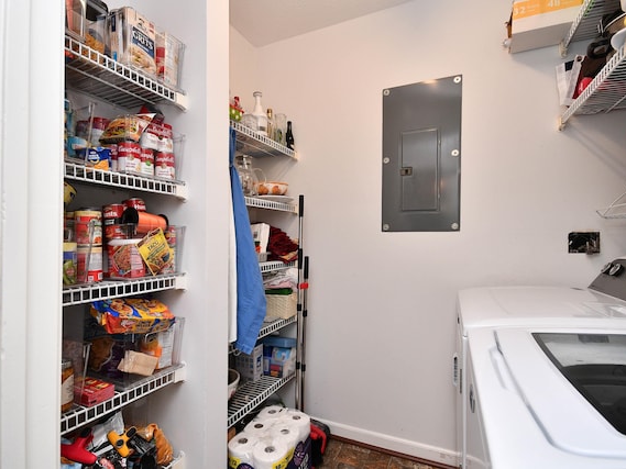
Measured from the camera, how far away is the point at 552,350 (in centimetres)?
72

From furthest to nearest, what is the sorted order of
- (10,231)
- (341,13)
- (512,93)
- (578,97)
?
(341,13) → (512,93) → (578,97) → (10,231)

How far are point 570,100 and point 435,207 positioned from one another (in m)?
0.77

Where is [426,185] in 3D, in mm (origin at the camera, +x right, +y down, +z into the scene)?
(661, -288, 1812)

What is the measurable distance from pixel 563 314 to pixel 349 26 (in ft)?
6.48

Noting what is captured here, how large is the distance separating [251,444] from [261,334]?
19.7 inches

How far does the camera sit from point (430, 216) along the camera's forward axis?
5.91 ft

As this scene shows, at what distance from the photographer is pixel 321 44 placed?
2.09m

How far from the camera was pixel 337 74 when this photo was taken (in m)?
2.05

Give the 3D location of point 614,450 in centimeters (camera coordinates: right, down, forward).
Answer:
(37, 27, 38)

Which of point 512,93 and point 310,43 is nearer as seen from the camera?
point 512,93

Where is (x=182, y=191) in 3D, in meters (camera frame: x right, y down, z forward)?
(-0.49, -0.16, 1.21)

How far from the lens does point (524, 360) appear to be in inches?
24.9

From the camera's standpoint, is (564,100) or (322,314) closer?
(564,100)

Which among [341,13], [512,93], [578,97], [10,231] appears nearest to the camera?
[10,231]

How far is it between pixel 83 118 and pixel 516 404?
1434 mm

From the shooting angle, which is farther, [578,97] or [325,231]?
[325,231]

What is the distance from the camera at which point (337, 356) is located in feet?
6.68

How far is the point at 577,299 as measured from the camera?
1150 mm

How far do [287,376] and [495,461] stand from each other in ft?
5.77

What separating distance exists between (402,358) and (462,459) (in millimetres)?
991

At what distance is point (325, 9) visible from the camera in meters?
1.91

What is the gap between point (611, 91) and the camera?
1.21 meters
